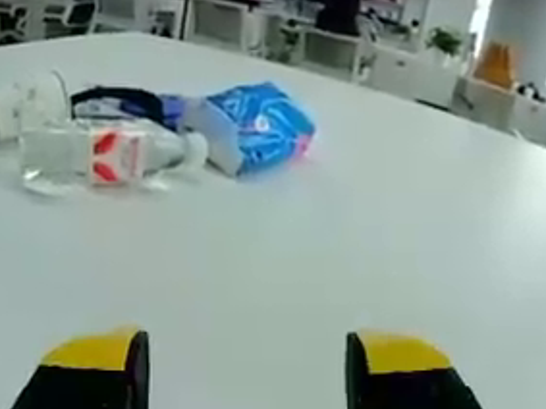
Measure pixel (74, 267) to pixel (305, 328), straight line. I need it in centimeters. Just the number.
16.7
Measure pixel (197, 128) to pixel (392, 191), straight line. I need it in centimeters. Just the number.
25.4
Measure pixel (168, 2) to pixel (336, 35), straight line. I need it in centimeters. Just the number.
182.3
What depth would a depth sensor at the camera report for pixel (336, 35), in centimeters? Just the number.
269.6
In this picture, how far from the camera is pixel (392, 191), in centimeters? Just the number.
50.8
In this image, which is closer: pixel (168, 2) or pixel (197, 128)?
pixel (197, 128)
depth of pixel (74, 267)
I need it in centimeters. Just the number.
26.5
